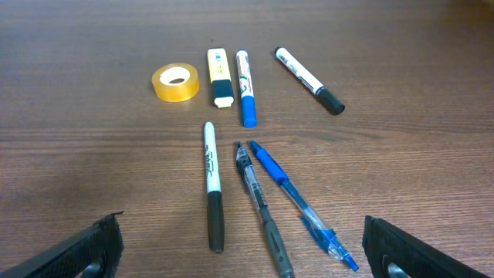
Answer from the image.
Operator: Teleop check — nudging the hand 40 millimetres forward, would it still be short of the blue pen at x=326, y=239? (yes/no)
Robot: Yes
Operator: Which direction, up or down in its own view, must the hand go to point right at the blue pen at x=326, y=239?
Robot: Down
Operator: Compute the depth of the yellow highlighter at x=217, y=53 in camera coordinates.
Robot: 345 millimetres
Operator: What distance along the pointing axis separates the jaws from the black cap at x=325, y=96?
Robot: 220 millimetres
Operator: What is the full left/right, up/down, forward/back move of the jaws toward the roll at x=175, y=78?
Robot: Left by 87 millimetres, then up by 10 millimetres, then forward by 238 millimetres
